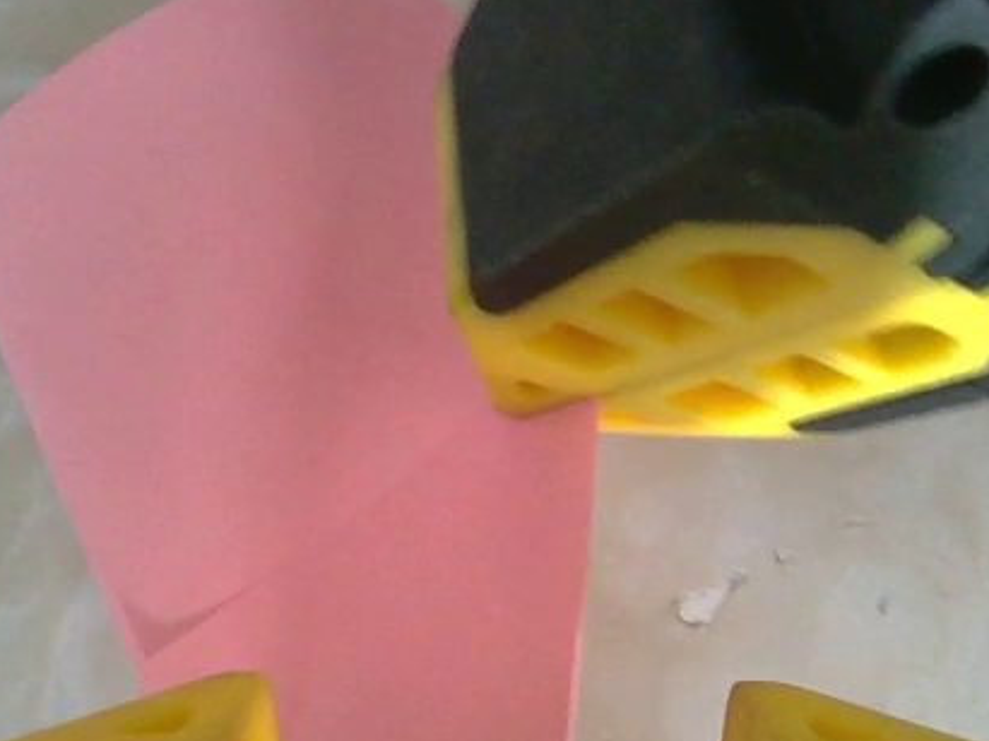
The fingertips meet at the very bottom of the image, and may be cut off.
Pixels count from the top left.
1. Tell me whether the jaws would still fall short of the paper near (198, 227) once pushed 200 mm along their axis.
Nope.
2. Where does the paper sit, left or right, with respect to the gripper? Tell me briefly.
For the paper, it's left.
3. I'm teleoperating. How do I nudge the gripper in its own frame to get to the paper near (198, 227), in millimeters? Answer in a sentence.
The gripper should go 56 mm to the left, 21 mm up and 100 mm forward.
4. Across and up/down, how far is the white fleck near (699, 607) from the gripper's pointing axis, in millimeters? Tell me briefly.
Go 31 mm to the right and 25 mm down.
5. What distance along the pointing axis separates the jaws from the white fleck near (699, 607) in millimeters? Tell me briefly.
About 48 mm along the axis.
